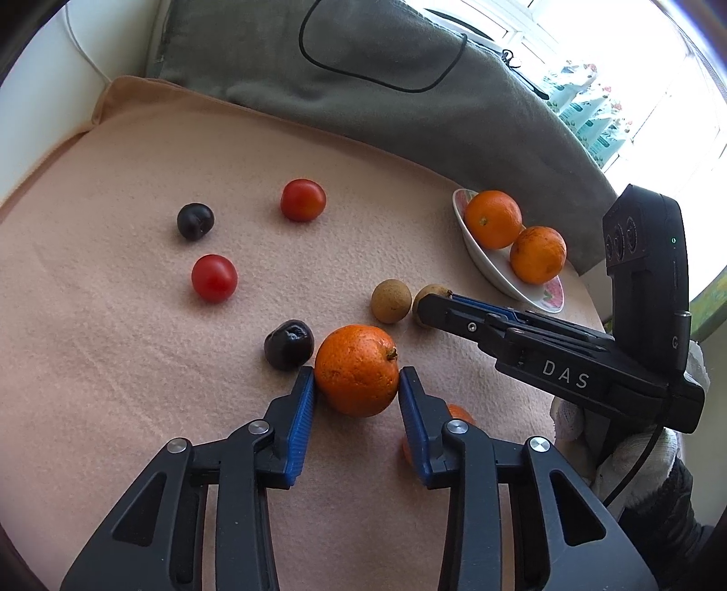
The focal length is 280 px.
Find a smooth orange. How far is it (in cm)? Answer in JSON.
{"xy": [357, 370], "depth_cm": 10.3}
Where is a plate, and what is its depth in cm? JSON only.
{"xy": [541, 298], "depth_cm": 26.2}
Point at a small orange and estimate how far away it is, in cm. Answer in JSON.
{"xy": [493, 218], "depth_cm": 24.2}
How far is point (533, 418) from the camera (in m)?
0.175
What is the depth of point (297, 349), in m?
0.120
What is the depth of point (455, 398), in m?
0.157
